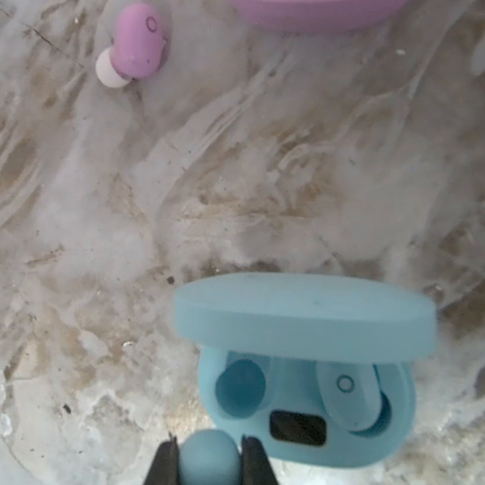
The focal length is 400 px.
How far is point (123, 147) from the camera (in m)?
0.14
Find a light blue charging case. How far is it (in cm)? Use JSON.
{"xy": [268, 324], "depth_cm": 7.7}
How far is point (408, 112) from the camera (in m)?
0.12
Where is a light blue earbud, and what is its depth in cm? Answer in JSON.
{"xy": [209, 463], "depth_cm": 8.4}
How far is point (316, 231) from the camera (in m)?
0.12
